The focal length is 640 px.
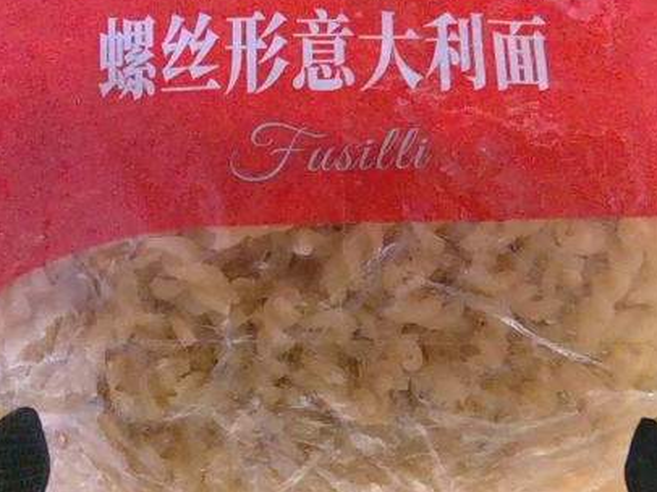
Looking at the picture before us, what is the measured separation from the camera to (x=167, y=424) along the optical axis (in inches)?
4.19

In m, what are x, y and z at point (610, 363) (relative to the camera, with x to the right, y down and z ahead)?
(0.048, 0.020, 0.108)

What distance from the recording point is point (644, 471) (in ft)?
0.281

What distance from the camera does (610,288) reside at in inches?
4.12

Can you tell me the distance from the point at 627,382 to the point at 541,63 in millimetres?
56

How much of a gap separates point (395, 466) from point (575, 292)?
4.2 cm

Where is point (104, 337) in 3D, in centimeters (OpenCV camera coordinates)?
(-3.7, 1.5, 10.5)

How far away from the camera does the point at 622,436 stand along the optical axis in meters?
0.112

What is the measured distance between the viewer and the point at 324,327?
0.341 ft

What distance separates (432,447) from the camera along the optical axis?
0.108m

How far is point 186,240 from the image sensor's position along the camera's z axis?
0.101 meters

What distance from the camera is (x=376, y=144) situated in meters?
0.100

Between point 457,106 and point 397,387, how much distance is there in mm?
47

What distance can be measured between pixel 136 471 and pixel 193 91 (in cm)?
6.4

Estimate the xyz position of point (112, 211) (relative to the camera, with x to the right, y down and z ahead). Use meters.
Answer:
(-0.035, -0.006, 0.102)

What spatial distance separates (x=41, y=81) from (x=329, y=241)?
2.12 inches

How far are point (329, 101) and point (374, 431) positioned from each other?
0.179 feet

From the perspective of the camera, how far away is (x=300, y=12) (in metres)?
0.101
